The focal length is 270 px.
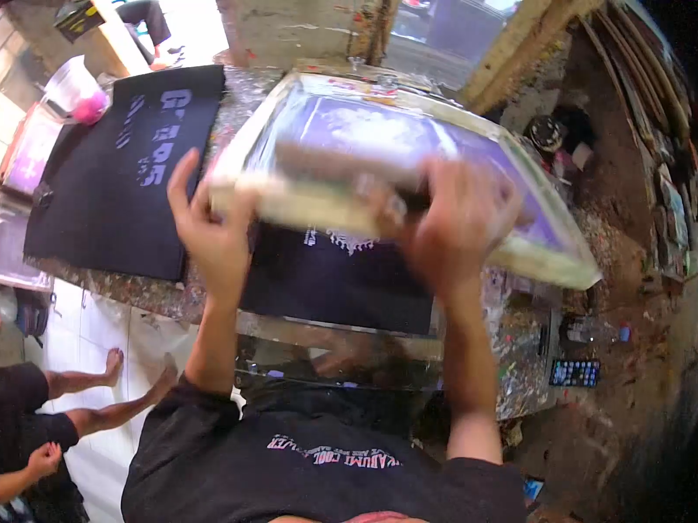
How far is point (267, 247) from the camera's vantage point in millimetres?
482

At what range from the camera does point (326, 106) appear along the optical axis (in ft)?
1.468

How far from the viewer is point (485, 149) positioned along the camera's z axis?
0.498 metres

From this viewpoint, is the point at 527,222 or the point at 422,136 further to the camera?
the point at 422,136

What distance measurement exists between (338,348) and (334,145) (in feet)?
1.164

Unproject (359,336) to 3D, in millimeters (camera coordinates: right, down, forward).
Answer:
(21, 142, 498)

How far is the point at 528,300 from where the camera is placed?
54.7cm

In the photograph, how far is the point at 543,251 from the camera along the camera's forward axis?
264 millimetres

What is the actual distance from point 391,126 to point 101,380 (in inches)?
61.02

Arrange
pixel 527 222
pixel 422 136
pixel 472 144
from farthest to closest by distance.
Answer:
pixel 472 144
pixel 422 136
pixel 527 222

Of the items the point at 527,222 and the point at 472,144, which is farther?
the point at 472,144

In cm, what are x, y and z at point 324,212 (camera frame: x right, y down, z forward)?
(-2.1, -4.4, 23.8)

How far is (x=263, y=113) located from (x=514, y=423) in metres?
0.911

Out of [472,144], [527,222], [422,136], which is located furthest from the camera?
[472,144]

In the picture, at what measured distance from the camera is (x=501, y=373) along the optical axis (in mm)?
506

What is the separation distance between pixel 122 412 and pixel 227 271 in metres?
0.793

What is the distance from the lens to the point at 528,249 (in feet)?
0.852

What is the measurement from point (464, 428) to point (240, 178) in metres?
0.395

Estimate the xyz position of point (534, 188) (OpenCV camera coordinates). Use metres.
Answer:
(0.375, -0.140, 0.426)

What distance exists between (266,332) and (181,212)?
11.90 inches

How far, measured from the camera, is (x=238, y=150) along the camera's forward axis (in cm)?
24.4

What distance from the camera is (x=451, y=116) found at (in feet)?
1.724
